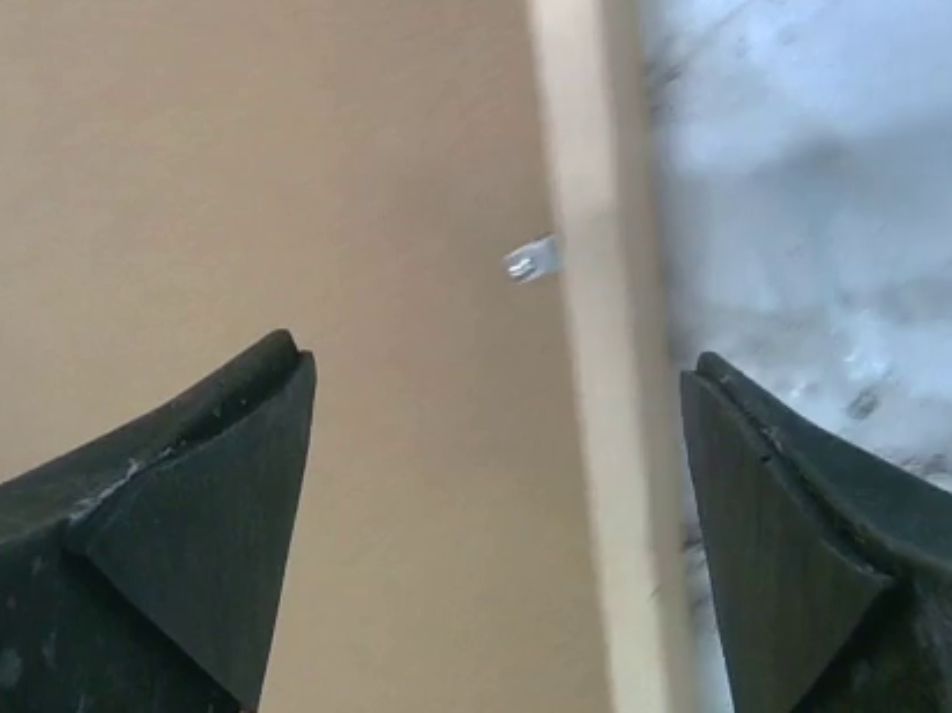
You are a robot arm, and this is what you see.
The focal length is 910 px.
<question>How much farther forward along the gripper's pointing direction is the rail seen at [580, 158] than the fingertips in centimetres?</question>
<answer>7.0 cm</answer>
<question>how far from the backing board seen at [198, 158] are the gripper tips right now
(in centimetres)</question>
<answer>15.7 cm</answer>
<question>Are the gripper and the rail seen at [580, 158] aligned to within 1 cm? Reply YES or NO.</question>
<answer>NO</answer>
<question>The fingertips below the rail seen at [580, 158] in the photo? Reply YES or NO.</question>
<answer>YES</answer>
